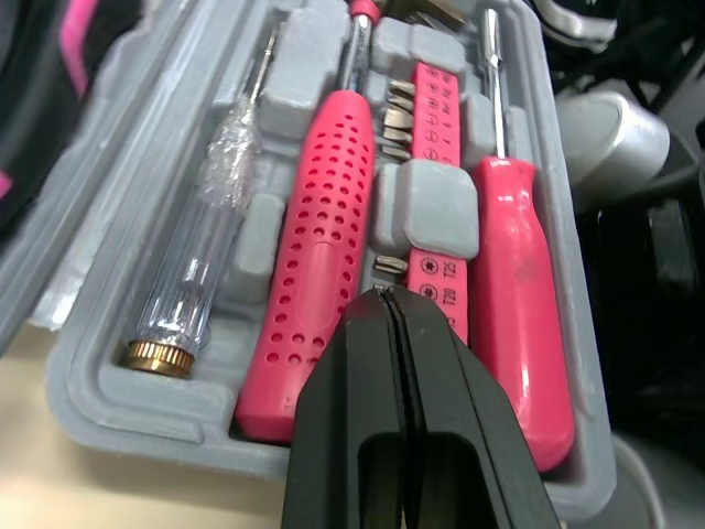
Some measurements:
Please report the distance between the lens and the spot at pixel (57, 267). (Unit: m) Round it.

0.09 m.

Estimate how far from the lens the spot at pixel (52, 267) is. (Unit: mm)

93 mm.

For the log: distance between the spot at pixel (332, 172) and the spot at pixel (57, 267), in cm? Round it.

7 cm.

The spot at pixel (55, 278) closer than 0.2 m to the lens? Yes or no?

Yes.

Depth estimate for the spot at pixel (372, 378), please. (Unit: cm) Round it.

6 cm.

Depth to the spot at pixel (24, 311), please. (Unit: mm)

88 mm.

